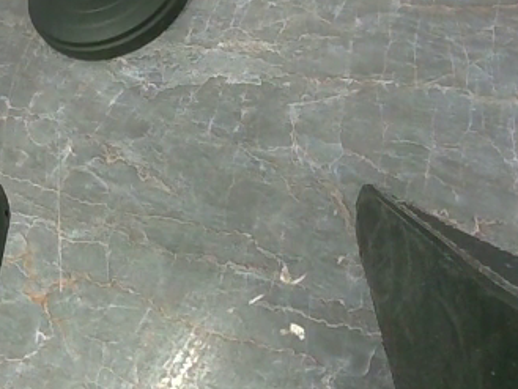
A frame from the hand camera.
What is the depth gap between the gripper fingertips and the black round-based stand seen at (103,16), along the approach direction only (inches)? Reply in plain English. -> Projected onto the approach axis, the distance from the fingertips to the black round-based stand seen at (103,16) comes to 8.1 in.
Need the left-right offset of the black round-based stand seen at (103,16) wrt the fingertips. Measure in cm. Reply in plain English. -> Laterally, the black round-based stand seen at (103,16) lies away from the gripper tips by 4.8 cm left.
